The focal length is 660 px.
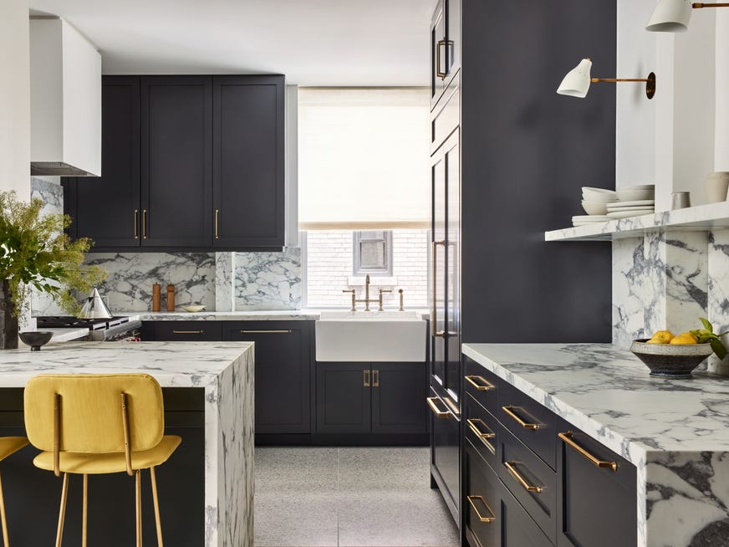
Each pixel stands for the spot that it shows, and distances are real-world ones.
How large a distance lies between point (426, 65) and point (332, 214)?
1308 mm

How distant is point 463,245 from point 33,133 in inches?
106

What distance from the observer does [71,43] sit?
3923 millimetres

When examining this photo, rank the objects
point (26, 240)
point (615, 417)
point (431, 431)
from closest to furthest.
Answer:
point (615, 417) → point (26, 240) → point (431, 431)

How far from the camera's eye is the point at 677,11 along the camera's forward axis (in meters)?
1.75

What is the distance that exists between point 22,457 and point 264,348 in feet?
7.61

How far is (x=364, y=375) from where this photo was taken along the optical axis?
462 centimetres

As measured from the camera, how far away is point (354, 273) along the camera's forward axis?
17.5 ft

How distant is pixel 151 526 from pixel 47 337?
0.85m

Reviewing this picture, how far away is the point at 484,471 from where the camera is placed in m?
2.53

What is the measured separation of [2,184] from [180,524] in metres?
1.82

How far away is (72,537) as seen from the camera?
241cm

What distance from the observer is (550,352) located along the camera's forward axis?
8.39ft

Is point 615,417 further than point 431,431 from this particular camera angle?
No

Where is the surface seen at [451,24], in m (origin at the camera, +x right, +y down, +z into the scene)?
(0.40, -1.14, 3.06)

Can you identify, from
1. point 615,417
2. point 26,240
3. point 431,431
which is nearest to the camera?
point 615,417

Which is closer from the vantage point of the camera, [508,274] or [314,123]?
[508,274]

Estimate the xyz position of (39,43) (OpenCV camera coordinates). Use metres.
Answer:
(-1.87, -1.32, 3.81)

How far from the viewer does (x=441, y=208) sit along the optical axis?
3.35m

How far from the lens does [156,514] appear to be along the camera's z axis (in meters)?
2.13

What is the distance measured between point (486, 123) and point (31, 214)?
1.86 m

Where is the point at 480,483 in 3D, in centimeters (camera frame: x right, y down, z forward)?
(45, 82, 260)

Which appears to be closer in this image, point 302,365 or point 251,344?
point 251,344
